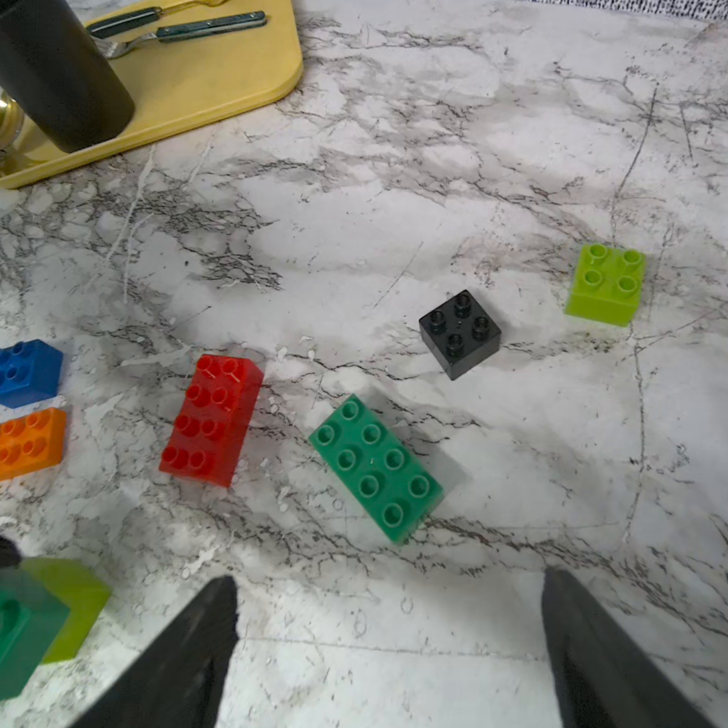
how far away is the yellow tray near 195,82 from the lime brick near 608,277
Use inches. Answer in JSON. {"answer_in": 15.8}
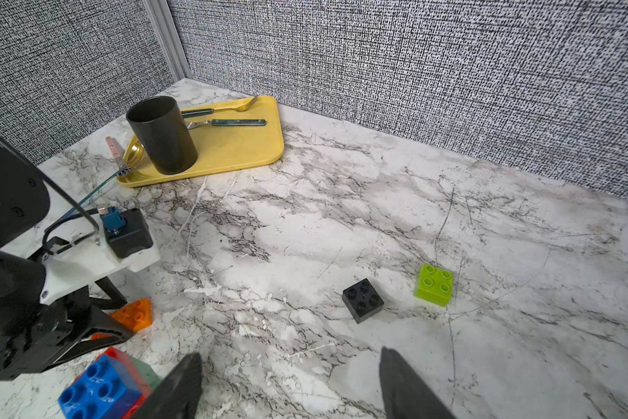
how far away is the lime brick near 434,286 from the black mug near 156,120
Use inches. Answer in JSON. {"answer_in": 17.1}
